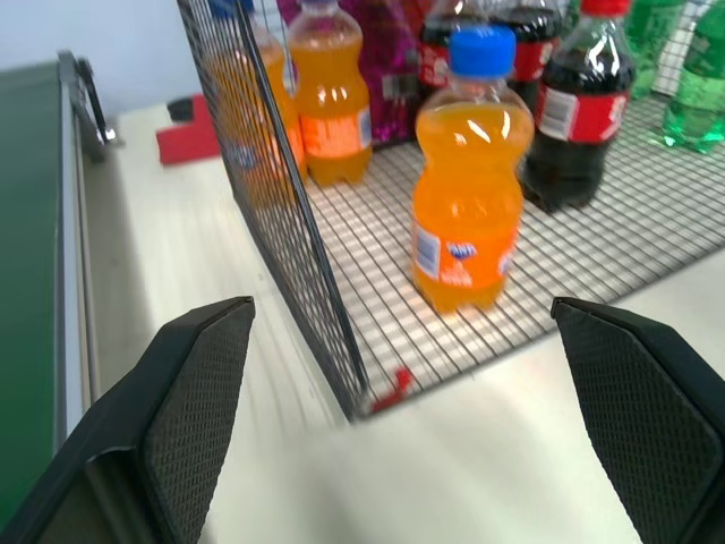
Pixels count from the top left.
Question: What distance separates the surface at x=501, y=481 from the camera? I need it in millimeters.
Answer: 215 mm

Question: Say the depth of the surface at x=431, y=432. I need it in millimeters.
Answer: 236 mm

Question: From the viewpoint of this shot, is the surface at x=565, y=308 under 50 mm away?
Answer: no

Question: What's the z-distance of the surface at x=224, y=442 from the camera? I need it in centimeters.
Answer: 8 cm

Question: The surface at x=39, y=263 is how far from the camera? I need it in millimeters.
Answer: 248 mm

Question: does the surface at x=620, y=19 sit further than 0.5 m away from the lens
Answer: no

